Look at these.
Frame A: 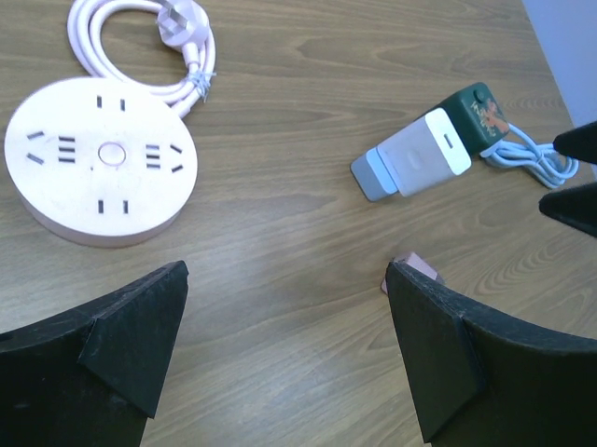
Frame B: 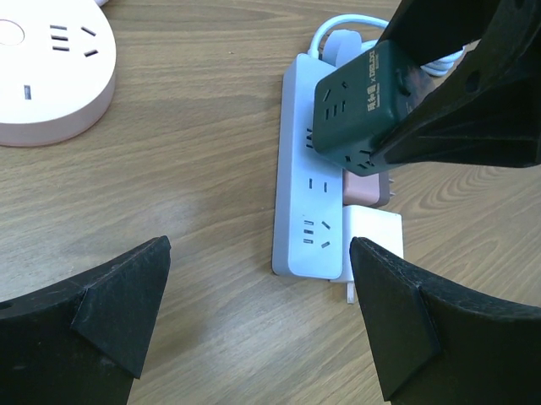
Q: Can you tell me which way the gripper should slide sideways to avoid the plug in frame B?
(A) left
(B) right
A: (A) left
